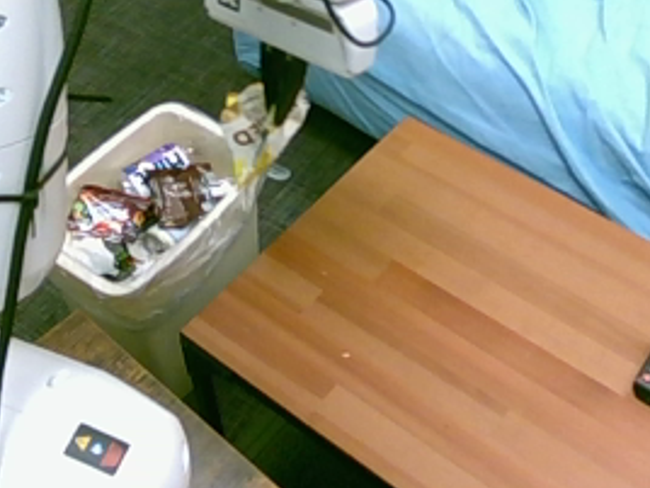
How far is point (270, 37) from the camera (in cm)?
96.5
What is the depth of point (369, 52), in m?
0.911
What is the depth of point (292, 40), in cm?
94.6
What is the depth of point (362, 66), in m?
0.911
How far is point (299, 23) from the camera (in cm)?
93.1
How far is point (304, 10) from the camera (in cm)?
92.4
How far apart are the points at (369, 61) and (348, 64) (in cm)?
2.3
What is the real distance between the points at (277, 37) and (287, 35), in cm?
1.4
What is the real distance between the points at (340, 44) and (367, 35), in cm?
2.8
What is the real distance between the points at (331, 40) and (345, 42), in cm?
1.9
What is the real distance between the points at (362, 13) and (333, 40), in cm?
4.2
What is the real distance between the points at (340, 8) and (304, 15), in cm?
5.8
